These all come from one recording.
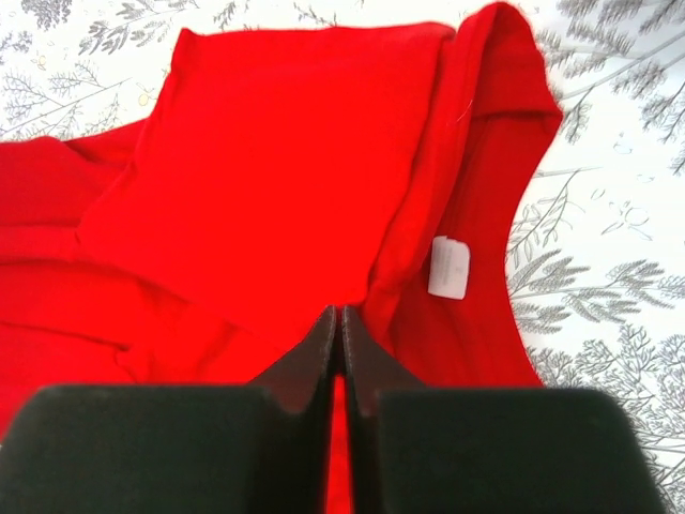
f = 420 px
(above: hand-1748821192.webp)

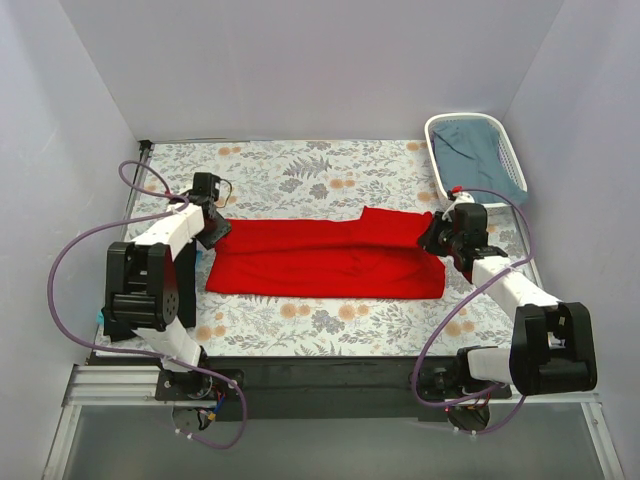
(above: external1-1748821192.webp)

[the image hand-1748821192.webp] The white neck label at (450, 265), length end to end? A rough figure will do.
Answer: 3 centimeters.
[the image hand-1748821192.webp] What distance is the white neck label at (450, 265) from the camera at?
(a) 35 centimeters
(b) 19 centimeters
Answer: b
